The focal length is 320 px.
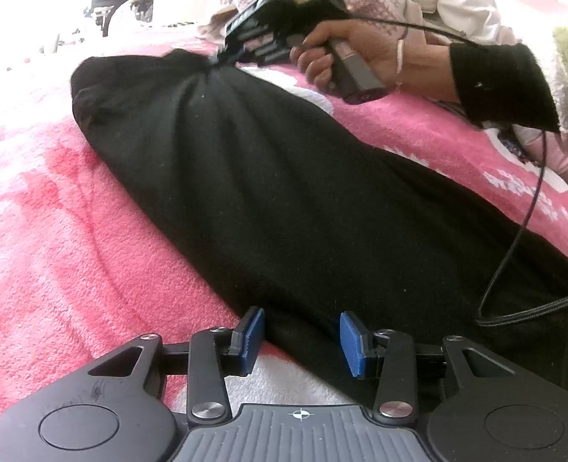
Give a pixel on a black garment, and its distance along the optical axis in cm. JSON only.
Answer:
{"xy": [301, 198], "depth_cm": 19.9}

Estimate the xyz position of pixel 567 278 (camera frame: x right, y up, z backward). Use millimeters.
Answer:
(236, -37, -183)

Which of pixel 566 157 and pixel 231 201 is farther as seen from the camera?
pixel 566 157

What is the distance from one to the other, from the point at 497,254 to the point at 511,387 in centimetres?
17.0

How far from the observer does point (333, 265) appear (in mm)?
168

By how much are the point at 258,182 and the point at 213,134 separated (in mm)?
59

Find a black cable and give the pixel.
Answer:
[520,233]

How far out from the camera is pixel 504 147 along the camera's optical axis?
39.2cm

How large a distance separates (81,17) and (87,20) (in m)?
0.060

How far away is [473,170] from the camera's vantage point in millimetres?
303

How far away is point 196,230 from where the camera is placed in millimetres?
173

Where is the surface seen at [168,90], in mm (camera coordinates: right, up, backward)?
(-110, 131, -262)

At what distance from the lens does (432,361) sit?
0.085 m

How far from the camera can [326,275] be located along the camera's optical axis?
16.2 cm

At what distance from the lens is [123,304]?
14.3 cm

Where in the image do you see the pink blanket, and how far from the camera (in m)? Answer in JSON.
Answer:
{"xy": [48, 241], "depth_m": 0.162}

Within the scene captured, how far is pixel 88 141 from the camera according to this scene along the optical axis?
22.8 cm

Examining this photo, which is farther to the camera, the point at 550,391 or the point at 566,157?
the point at 566,157

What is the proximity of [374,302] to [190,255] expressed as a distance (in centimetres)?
10.2

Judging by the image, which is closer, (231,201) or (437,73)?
(231,201)
